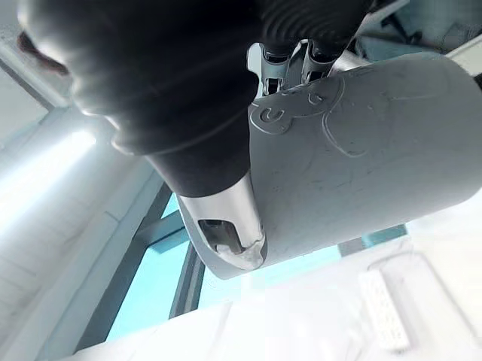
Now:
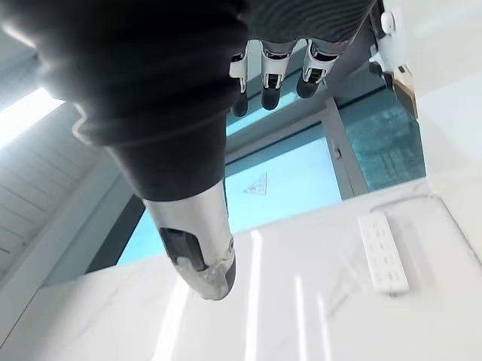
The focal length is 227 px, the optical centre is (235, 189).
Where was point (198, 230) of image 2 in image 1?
on the gripper
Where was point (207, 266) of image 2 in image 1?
on the gripper
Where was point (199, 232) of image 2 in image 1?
on the gripper
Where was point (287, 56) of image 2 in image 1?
on the gripper
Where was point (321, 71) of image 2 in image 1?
on the gripper
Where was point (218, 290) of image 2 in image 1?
on the gripper
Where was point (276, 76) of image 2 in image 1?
on the gripper
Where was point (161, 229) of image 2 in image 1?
on the gripper
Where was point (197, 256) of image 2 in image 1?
on the gripper
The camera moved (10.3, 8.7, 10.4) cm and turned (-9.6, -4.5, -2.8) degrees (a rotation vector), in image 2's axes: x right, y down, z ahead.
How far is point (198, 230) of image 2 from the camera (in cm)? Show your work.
Same point in image 1: it moves with the camera, so can't triangulate
Estimated depth ≈ 7.9 cm
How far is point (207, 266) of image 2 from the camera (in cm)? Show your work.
Same point in image 1: it moves with the camera, so can't triangulate
Estimated depth ≈ 8.4 cm
